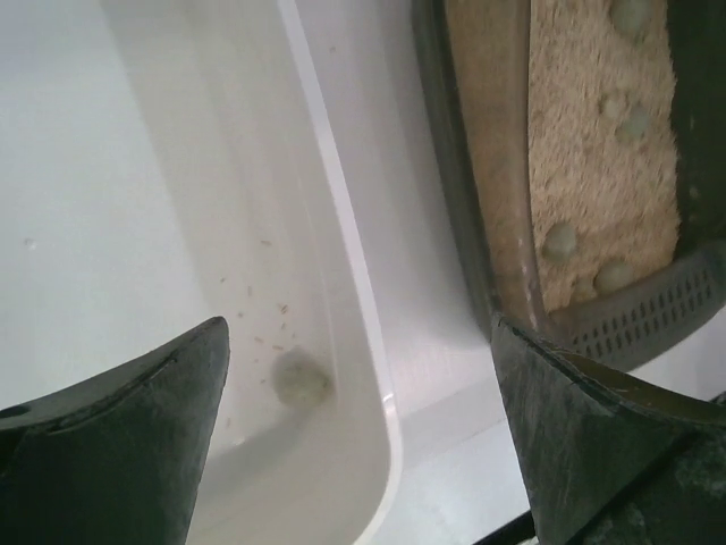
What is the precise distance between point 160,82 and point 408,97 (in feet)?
0.55

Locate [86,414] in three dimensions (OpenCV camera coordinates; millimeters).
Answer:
(-47, 24, 74)

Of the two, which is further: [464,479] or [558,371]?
[464,479]

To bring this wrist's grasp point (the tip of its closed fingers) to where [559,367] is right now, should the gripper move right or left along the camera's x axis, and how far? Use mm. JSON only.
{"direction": "right", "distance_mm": 45}

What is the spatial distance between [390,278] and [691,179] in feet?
0.95

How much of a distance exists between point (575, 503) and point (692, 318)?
1.162 ft

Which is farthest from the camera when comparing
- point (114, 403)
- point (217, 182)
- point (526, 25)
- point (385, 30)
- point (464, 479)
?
point (464, 479)

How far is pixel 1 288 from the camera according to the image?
0.25m

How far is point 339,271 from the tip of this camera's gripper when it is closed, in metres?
0.10

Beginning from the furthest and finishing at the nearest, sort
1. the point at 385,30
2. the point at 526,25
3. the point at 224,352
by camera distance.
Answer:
the point at 385,30, the point at 526,25, the point at 224,352

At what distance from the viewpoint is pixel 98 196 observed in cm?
26.3

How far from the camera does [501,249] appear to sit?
28.3 cm

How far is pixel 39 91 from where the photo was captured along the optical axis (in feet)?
0.80

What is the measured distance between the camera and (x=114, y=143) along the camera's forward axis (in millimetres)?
261

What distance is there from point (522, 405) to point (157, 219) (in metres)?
0.24

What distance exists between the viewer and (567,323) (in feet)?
1.05

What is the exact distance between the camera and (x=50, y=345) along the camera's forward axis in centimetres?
26.6

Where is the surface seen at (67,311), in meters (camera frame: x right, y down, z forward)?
(-0.182, 0.023, 0.266)

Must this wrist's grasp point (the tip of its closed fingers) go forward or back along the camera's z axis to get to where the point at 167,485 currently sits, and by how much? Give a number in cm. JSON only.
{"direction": "back", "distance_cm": 4.7}

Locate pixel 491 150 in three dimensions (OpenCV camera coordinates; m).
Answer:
(0.075, -0.074, 0.264)

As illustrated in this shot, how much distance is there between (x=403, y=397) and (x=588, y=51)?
1.029 ft

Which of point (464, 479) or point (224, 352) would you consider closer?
point (224, 352)

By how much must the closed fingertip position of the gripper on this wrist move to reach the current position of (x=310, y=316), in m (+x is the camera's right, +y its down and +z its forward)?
(-0.038, 0.012, 0.167)

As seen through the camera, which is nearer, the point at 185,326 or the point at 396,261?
the point at 185,326

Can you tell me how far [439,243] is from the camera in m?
0.35

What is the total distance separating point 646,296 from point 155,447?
1.196 ft

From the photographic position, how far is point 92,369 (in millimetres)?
276
